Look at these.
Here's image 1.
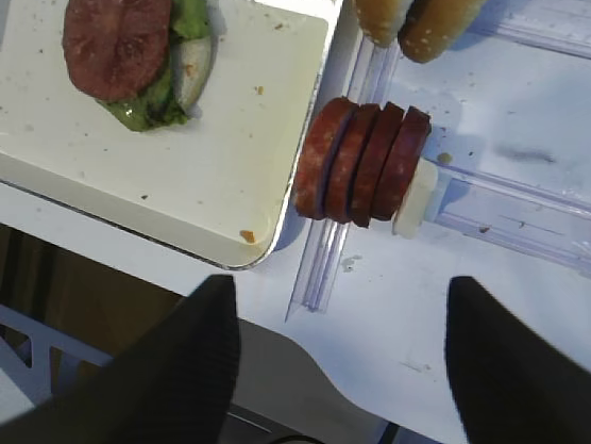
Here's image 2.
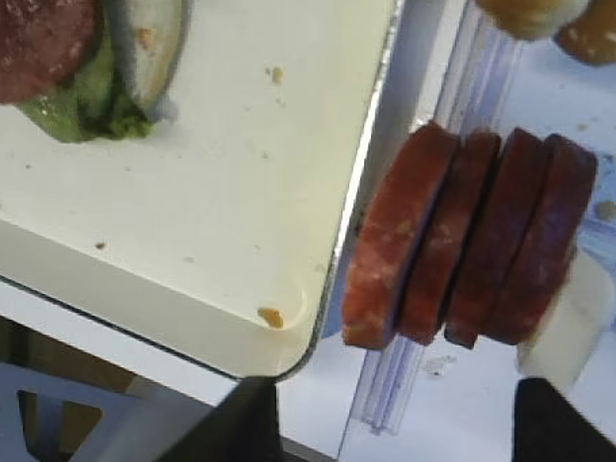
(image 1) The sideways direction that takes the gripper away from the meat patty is right.
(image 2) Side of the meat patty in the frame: right.
